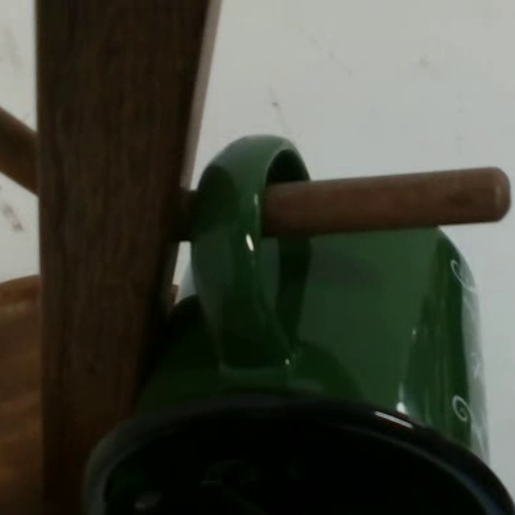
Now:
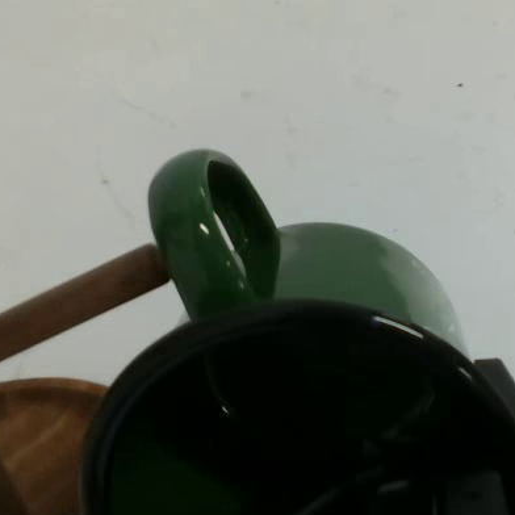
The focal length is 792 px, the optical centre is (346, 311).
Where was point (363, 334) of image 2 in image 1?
moved
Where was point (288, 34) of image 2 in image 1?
[472, 19]
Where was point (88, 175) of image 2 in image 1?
[258, 92]
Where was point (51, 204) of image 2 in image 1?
[218, 109]
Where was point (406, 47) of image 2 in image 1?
out of view
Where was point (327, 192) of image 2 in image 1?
hidden
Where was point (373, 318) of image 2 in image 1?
moved
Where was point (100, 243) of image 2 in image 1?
hidden
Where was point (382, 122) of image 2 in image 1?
out of view
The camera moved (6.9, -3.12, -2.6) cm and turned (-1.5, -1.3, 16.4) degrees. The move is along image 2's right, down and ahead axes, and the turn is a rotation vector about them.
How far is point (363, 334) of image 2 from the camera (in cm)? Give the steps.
Match in image 1: it moved, so can't triangulate
Depth ≈ 14.3 cm
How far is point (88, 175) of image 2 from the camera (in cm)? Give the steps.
Match in image 1: (258, 92)
Lens distortion: small
Without the rotation = (258, 92) rotated by (1.5, 1.3, -16.4) degrees = (214, 102)
Shift in x = 214 - 88 = 126 px
Pixels from centre = 214 - 346 = -132 px
Depth = (focal length · move right - pixels from centre · move ahead) / shift = (792 · 6.9 - (-132) · (-2.6)) / 126 = (5464.8 - 343.2) / 126 = 5121.6 / 126 = 40.6 cm
